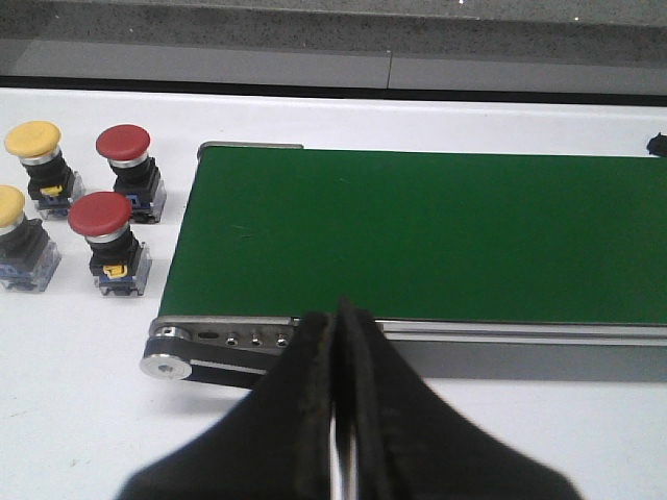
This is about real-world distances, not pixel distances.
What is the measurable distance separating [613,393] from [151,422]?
296 millimetres

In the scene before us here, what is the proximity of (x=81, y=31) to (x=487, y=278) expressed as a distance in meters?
0.442

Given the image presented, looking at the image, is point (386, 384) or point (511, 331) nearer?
point (386, 384)

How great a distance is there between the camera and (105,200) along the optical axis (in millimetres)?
338

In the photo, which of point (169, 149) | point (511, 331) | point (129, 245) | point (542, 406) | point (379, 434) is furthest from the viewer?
point (169, 149)

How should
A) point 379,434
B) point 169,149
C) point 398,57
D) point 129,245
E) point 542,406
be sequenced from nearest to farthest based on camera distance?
point 379,434 < point 542,406 < point 129,245 < point 169,149 < point 398,57

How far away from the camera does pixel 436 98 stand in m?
0.562

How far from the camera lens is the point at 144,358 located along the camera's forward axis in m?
0.271

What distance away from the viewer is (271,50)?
51.4 centimetres

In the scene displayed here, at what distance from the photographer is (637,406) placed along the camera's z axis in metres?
0.332

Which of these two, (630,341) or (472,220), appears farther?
(472,220)

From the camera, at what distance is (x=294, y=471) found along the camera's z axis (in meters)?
0.056

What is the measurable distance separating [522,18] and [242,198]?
329mm

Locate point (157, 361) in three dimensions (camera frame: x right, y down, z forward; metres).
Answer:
(-0.094, 0.072, 0.272)

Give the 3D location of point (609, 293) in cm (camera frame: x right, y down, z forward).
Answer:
(16.5, 4.0, 31.0)

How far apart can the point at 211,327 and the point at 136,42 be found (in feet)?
1.139

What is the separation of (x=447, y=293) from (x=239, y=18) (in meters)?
0.335

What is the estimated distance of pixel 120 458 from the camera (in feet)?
0.988

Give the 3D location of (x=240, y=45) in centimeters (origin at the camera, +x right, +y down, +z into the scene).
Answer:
(-9.4, -18.0, 50.9)

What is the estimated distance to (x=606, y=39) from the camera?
0.506m

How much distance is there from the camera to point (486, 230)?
341 mm

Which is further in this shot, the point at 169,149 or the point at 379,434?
the point at 169,149

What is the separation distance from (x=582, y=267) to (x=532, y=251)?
31mm
